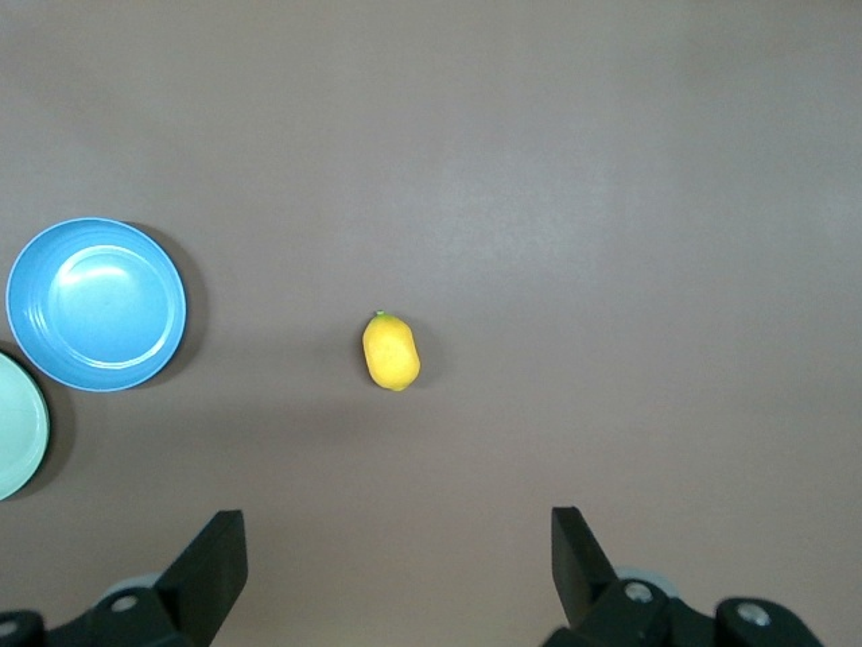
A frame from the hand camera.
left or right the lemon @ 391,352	Left
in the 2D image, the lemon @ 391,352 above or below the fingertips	Above
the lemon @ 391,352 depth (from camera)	57 centimeters
